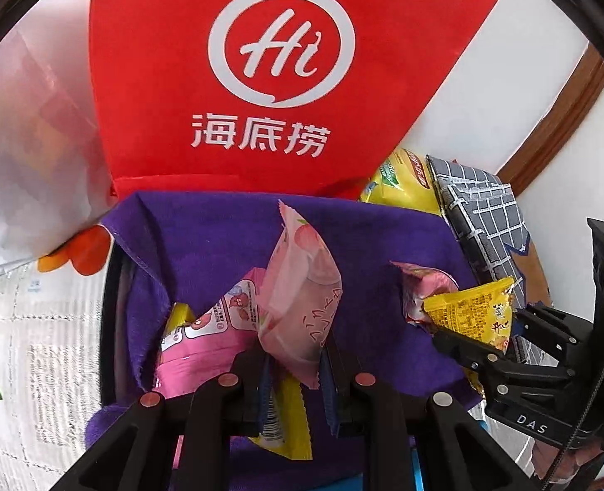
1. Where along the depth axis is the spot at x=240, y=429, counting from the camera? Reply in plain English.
About 6.2 centimeters.
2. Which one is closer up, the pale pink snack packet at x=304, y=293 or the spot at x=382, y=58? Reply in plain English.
The nearer one is the pale pink snack packet at x=304, y=293.
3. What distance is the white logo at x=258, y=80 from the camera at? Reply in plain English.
I'd say 12.7 centimeters.
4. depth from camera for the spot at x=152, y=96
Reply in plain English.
11.4 centimeters, roughly.
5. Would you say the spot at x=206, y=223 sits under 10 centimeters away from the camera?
No
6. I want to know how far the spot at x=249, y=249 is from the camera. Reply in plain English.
It's about 20.5 centimeters away.
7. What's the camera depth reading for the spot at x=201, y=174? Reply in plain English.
The depth is 17.8 centimeters.
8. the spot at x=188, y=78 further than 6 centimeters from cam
Yes
